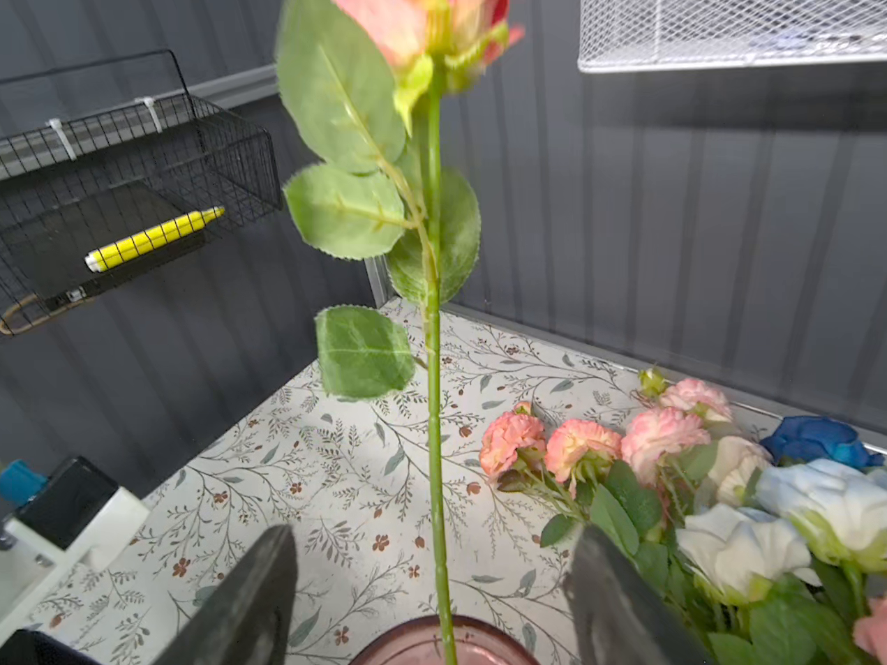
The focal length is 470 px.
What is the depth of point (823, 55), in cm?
28.1
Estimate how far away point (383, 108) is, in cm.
14.4
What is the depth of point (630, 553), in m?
0.37
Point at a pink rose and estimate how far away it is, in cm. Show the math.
Location: (665, 429)
Endpoints: (628, 462), (692, 414)
Apparent size = √((692 − 628)² + (462 − 414)²) = 80 px
True size ≈ 6.8 cm
Depth = focal length × true size / apparent size = 470 × 6.8 / 80 = 40.0 cm
